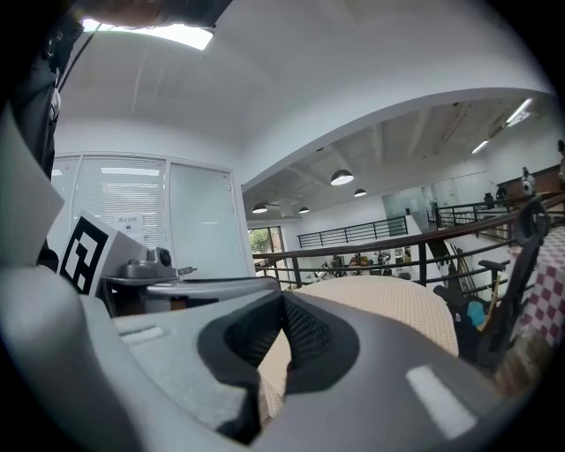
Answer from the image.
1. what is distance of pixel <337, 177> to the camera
2.77m
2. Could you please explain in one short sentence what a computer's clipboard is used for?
It temporarily holds copied or cut data so that it can be pasted elsewhere.
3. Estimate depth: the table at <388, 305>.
0.53m
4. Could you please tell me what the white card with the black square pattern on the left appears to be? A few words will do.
A printed fiducial marker
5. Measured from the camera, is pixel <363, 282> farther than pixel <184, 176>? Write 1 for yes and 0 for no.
0
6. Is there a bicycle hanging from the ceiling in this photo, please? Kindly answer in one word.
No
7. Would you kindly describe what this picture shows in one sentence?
A wide-angle view from a grey gripper with black ridged finger pads shows a bright indoor space with white walls, glass panels with blinds, a railing and hanging ceiling lamps.
